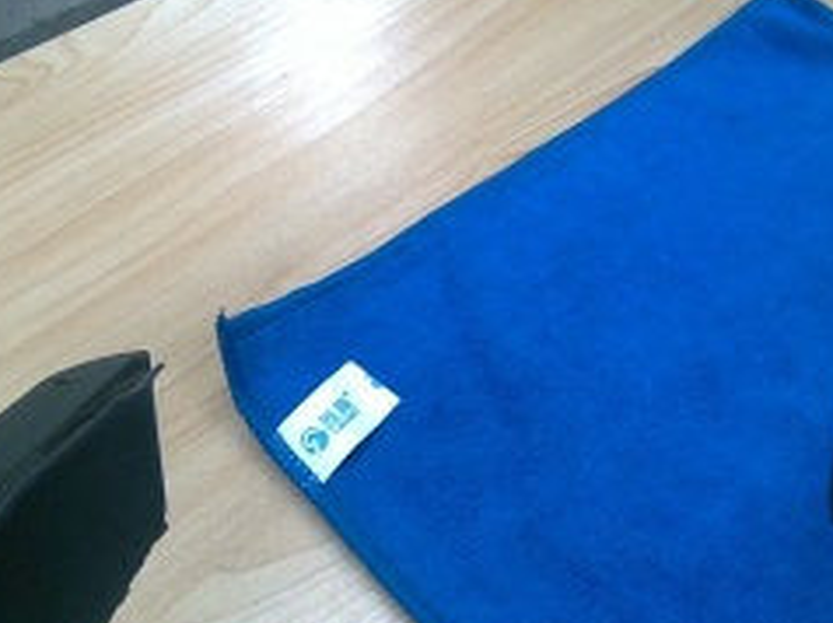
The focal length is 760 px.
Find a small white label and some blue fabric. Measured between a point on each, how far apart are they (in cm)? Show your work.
Small white label: pixel (348, 404), depth: about 22.8 cm
Blue fabric: pixel (792, 211), depth: about 27.4 cm
Difference in the image plane: about 17.0 cm
Depth difference = 27.4 - 22.8 = 4.6 cm
Straight-line distance = sqrt(difference in the image plane^2 + depth difference^2) = sqrt(17.0^2 + 4.6^2) = 17.6 cm
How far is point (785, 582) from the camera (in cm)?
20.2
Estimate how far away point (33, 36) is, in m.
1.236
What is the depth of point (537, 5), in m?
0.343
